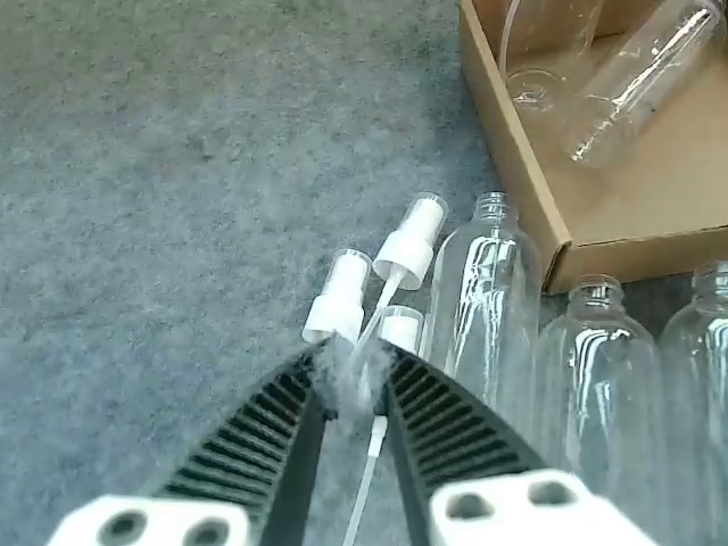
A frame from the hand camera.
In this image, the depth of the spray tops located at (x=406, y=241) is roughly 8.8 inches.
The spray tops located at (x=406, y=241) and point (x=679, y=425) are 4.9 inches apart.
As the crow flies, the thin white tube located at (x=363, y=488) to point (x=207, y=163) is 7.4 inches.
The camera is separated from the thin white tube located at (x=363, y=488) by 7.6 inches.
Measured from the camera, point (x=679, y=425) is 7.5 inches away.
Between point (x=390, y=387) and point (x=191, y=362), the greater distance from the camera belongs to point (x=191, y=362).
